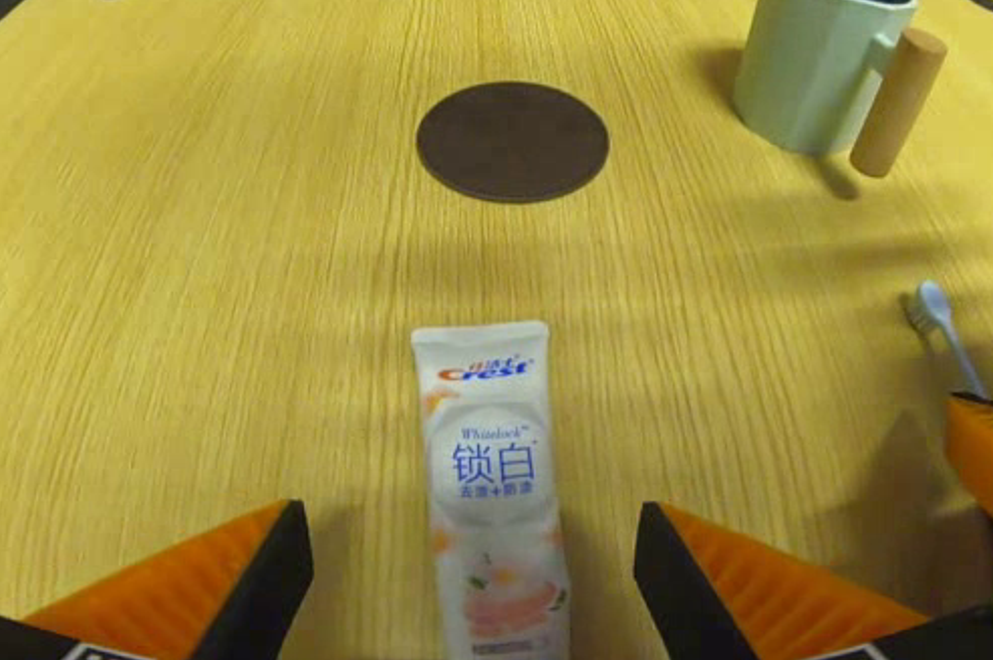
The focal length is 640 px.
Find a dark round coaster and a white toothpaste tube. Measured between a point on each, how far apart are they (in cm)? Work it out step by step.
Dark round coaster: at (512, 141), depth: about 31.1 cm
White toothpaste tube: at (492, 520), depth: about 17.3 cm
Difference in the image plane: about 14.9 cm
Depth difference = 31.1 - 17.3 = 13.8 cm
Distance = sqrt(difference in the image plane^2 + depth difference^2) = sqrt(14.9^2 + 13.8^2) = 20.3 cm
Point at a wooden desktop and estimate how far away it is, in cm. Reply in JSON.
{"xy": [154, 268], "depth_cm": 26.4}
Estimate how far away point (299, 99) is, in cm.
34.3
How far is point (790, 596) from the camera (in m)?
0.10
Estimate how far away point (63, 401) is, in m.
0.22
